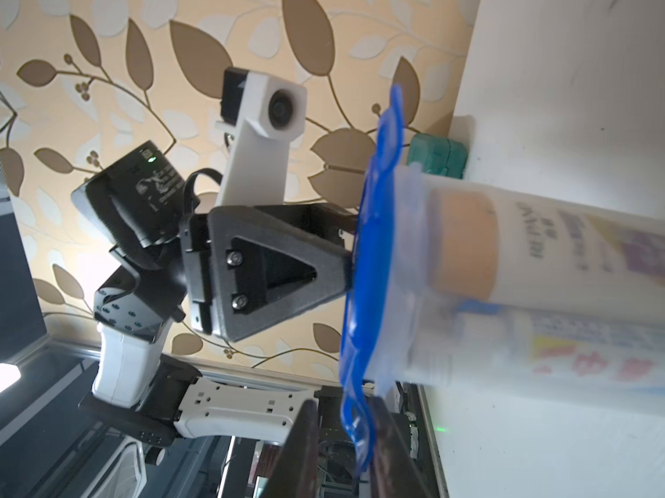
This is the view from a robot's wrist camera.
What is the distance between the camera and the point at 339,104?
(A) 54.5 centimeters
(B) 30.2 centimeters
A
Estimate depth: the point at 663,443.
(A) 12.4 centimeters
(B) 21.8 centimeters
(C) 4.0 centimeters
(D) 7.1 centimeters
A
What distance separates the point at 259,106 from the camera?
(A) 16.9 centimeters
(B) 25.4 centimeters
A
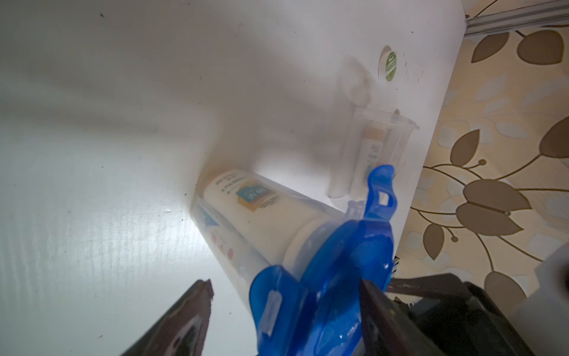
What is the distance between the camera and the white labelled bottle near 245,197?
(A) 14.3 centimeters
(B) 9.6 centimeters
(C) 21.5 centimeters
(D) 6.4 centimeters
A
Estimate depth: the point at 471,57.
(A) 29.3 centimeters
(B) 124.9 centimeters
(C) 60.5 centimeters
C
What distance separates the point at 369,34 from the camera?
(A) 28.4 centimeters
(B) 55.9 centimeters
A
